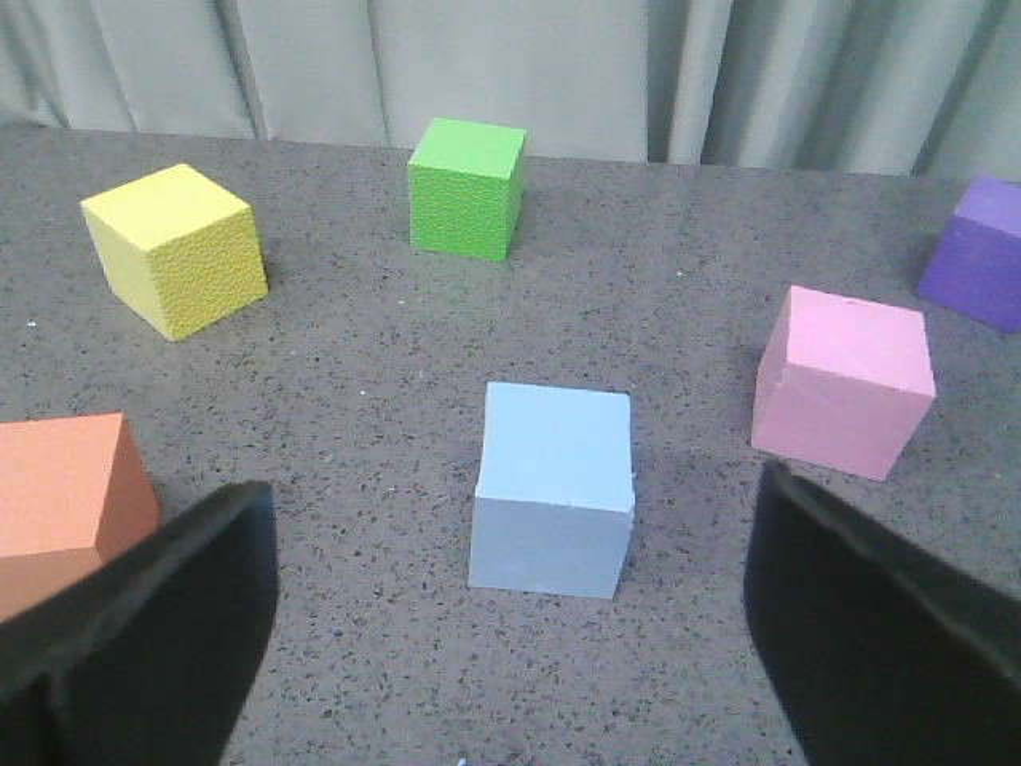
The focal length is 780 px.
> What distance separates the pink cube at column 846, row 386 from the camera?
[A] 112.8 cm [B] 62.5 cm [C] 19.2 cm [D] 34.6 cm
D
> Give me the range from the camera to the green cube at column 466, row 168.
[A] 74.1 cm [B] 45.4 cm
B
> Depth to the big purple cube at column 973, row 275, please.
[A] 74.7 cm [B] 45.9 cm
B
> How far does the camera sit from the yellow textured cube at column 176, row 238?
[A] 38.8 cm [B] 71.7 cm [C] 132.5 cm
A
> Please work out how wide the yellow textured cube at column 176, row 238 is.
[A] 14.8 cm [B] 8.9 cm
B
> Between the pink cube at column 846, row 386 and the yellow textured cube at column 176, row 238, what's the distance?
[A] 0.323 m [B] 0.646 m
A
